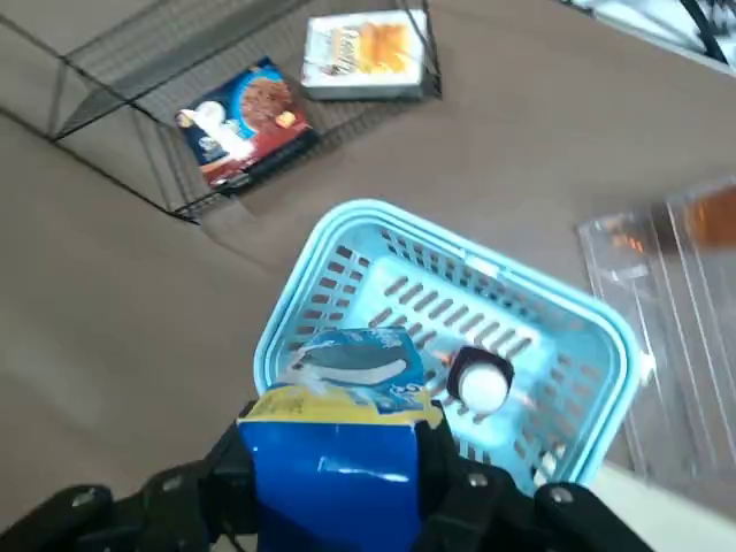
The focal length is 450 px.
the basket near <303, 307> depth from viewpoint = 454 mm
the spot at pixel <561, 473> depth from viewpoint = 392 mm
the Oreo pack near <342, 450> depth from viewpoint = 113 mm
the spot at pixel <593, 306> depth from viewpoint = 384 mm
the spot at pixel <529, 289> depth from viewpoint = 400 mm
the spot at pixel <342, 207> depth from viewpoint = 429 mm
